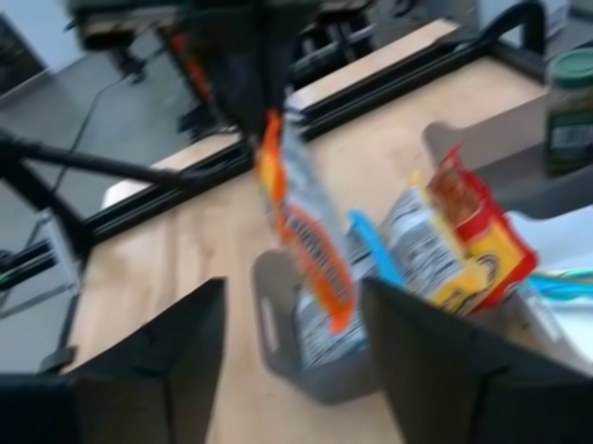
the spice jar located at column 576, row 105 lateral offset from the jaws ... 27.1cm to the right
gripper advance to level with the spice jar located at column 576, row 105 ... 26.6cm
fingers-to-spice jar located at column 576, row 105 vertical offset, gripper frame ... 3.2cm up
